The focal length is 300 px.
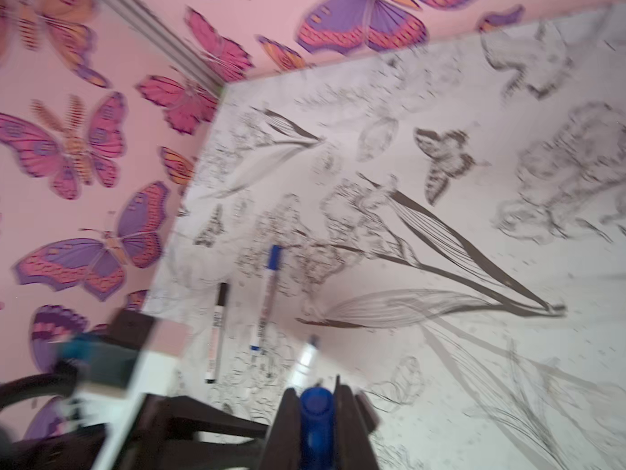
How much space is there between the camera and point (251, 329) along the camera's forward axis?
0.438 meters

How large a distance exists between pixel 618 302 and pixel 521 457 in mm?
132

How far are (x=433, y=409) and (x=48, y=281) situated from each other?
0.673 metres

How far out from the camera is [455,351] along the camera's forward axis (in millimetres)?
282

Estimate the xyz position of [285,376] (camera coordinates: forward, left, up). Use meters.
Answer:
(0.382, 0.034, -0.164)

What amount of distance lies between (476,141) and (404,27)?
197 mm

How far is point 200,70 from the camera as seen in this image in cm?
68.6

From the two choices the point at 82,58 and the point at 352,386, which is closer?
the point at 352,386

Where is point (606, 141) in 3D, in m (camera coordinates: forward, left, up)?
(0.259, -0.252, 0.075)

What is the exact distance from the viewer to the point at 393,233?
13.83 inches

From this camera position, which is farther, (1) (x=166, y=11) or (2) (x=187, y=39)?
(2) (x=187, y=39)

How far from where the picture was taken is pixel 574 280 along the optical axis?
0.247 m

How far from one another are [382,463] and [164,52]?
760 millimetres

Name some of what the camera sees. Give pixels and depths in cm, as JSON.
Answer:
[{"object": "blue cap", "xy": [314, 410], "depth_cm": 8.0}]

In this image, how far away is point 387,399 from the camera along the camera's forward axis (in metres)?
0.304

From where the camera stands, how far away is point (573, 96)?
0.283 meters

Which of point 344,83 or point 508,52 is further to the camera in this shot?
point 344,83

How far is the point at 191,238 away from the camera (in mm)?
597
